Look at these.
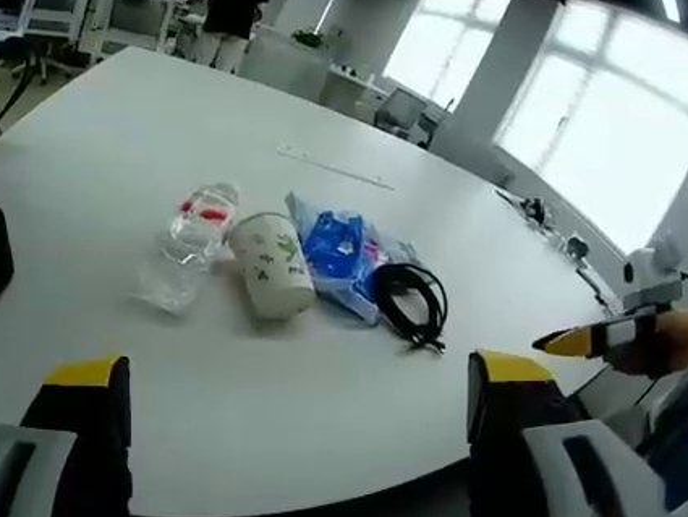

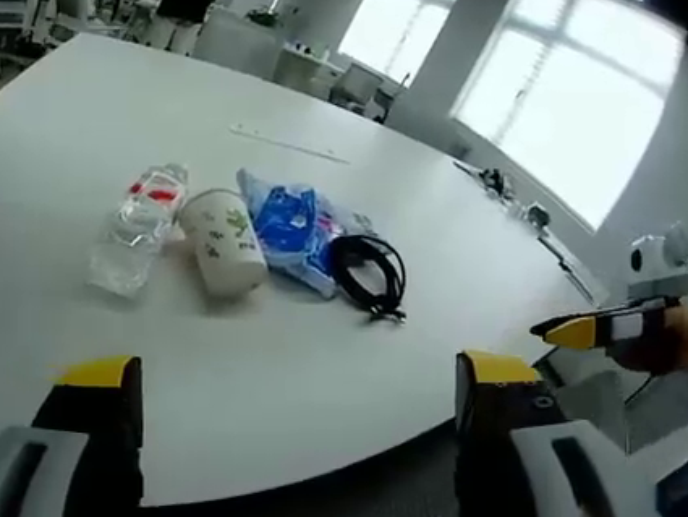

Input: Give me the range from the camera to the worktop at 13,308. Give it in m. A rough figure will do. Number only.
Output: 0.16
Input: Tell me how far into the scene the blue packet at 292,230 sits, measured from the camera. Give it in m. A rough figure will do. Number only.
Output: 0.38
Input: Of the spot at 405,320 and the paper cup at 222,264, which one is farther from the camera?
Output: spot at 405,320
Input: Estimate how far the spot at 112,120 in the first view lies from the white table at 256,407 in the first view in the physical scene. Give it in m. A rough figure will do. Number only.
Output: 0.47
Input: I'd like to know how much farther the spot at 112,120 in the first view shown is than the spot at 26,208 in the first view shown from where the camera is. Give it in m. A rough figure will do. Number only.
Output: 0.19
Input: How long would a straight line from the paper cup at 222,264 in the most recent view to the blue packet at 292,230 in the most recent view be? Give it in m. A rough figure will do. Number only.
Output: 0.13
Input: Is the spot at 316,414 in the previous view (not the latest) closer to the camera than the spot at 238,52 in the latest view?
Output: Yes
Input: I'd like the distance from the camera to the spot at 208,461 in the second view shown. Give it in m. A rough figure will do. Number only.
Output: 0.18
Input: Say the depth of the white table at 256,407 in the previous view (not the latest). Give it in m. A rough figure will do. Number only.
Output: 0.23
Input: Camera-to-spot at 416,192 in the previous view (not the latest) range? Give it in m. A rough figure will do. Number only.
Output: 0.86
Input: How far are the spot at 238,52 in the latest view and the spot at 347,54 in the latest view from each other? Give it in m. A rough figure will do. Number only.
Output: 3.20
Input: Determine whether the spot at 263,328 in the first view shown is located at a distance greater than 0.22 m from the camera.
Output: Yes
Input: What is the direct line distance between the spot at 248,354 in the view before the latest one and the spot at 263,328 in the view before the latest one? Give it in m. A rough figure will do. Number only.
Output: 0.03
